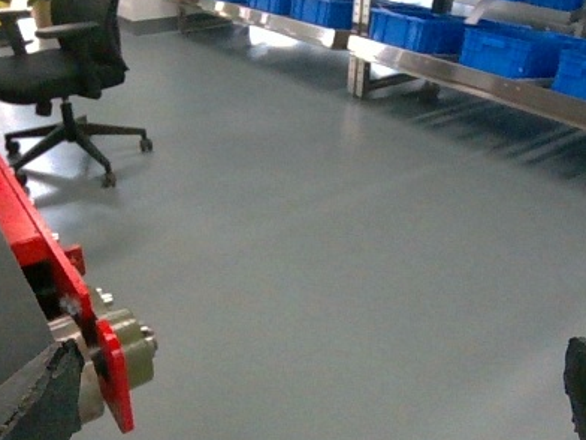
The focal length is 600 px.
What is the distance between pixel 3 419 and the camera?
7.6 cm

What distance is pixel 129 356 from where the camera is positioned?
443mm

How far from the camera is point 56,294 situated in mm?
530

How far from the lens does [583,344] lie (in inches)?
3.96

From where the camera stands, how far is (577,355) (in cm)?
10.0

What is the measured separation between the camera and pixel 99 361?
0.443 meters

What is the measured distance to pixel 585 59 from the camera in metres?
2.313

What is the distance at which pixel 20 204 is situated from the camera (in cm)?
59.4
